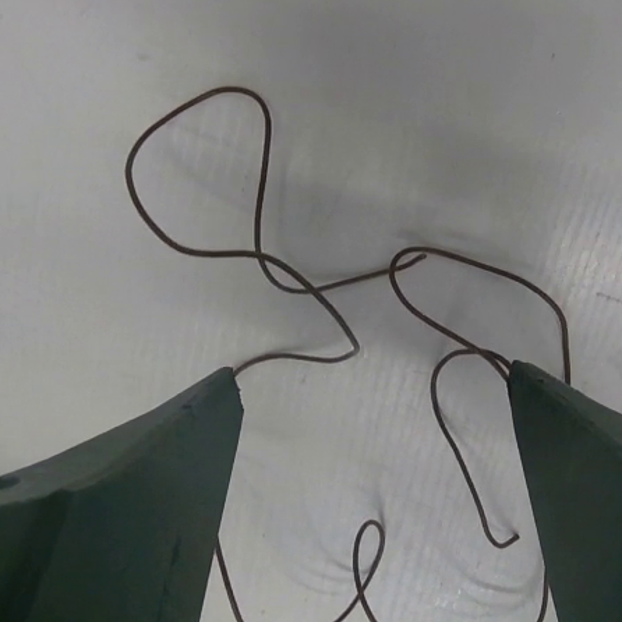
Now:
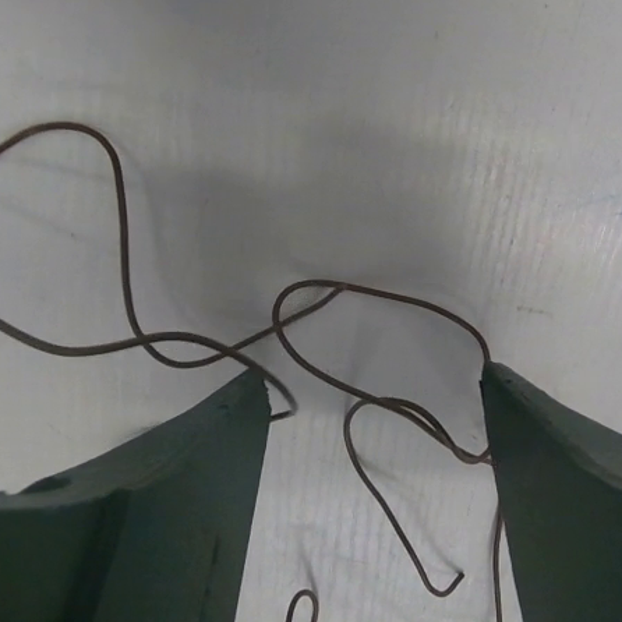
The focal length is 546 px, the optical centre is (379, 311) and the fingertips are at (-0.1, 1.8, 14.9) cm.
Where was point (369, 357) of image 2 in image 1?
[463, 316]
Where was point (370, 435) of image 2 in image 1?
[453, 389]
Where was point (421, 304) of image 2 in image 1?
[514, 278]
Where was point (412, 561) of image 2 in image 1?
[476, 511]
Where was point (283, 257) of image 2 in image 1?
[402, 225]
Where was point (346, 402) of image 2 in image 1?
[438, 354]
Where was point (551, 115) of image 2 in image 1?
out of view
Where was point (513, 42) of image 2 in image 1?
[616, 67]
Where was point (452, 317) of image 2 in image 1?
[540, 293]
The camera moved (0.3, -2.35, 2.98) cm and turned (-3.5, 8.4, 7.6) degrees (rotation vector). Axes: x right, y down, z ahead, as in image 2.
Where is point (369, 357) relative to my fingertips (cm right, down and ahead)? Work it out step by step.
In image 1: (463, 316)
Lens distortion: small
Corrected for the turn = (463, 316) rotated by (3.5, -8.4, -7.6) degrees = (380, 277)
Disparity in y = 277 - 357 = -80 px
Pixels from centre = 277 - 311 = -34 px
Depth = (focal length × move down - pixels from centre × move ahead) / disparity = (546 × (-2.35) - (-34) × 2.98) / (-80) = (-1283.1 - (-101.32)) / (-80) = -1181.78 / (-80) = 14.8 cm
Right of the camera = (x - centre x) × depth / focal length = (369 - 379) × 14.8 / 546 = -0.3 cm
Down from the camera = (y - centre y) × depth / focal length = (357 - 311) × 14.8 / 546 = 1.2 cm
Offset = (right, down, depth) - fingertips = (-0.3, 1.2, 14.8) - (-0.1, 1.8, 14.9) = (-0.2, -0.6, -0.1) cm
Would closing now pinch that exact spot? yes
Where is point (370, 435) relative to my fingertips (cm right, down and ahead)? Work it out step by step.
In image 1: (453, 389)
Lens distortion: small
Corrected for the turn = (453, 389) rotated by (3.5, -8.4, -7.6) degrees = (380, 350)
Disparity in y = 350 - 435 = -85 px
Pixels from centre = 350 - 311 = 39 px
Depth = (focal length × move down - pixels from centre × move ahead) / disparity = (546 × (-2.35) - 39 × 2.98) / (-85) = (-1283.1 - 116.22) / (-85) = -1399.32 / (-85) = 16.5 cm
Right of the camera = (x - centre x) × depth / focal length = (370 - 379) × 16.5 / 546 = -0.3 cm
Down from the camera = (y - centre y) × depth / focal length = (435 - 311) × 16.5 / 546 = 3.7 cm
Offset = (right, down, depth) - fingertips = (-0.3, 3.7, 16.5) - (-0.1, 1.8, 14.9) = (-0.2, 1.9, 1.6) cm
Would closing now pinch that exact spot? no
